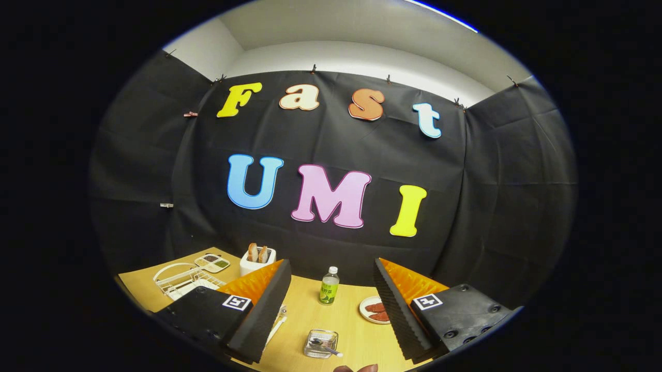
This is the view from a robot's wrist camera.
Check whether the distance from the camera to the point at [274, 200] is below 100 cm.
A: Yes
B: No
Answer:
A
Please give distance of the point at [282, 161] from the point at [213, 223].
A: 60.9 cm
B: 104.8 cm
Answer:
A
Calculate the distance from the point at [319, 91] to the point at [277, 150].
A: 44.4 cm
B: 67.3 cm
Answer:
A
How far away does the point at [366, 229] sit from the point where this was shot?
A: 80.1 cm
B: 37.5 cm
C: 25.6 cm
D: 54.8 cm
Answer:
A
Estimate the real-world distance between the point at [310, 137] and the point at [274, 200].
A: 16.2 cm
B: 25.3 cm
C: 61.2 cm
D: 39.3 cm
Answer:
D
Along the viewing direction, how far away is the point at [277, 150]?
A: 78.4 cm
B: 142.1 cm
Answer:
A
